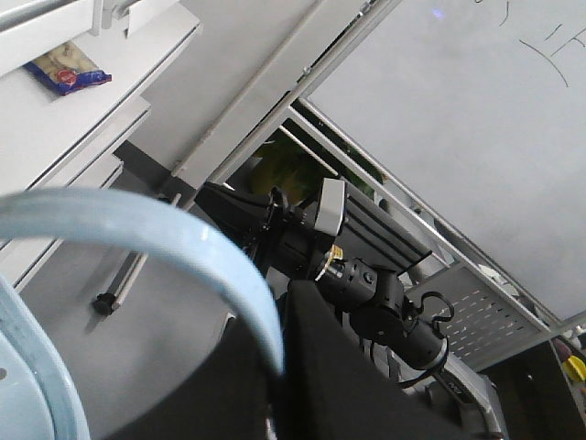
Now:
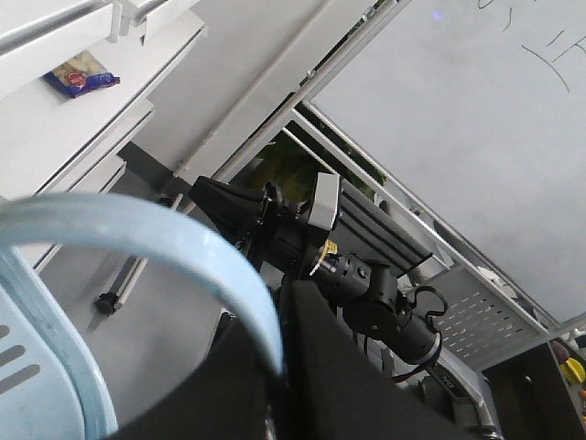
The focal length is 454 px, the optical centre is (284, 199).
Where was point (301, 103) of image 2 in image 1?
[298, 100]
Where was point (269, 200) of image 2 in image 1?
moved
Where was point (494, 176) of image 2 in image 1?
[494, 173]
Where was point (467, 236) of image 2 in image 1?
[467, 233]
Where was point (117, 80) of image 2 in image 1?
[109, 77]
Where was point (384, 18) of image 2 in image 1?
[380, 13]
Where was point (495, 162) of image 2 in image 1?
[495, 159]
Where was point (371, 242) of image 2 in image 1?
[370, 240]
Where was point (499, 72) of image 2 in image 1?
[497, 67]
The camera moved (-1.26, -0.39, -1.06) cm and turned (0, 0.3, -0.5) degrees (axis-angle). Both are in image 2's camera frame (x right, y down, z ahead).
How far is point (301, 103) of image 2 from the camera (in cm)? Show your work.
Same point in image 1: (298, 100)
Lens distortion: small
Corrected for the turn = (298, 100) rotated by (0, -0.3, 0.5) degrees = (296, 100)
Shift in x = 296 − 301 = -5 px, too small to triangulate
Estimated depth ≈ 108.4 cm
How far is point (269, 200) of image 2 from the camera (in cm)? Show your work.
Same point in image 1: it moved, so can't triangulate
Estimated depth ≈ 45.1 cm
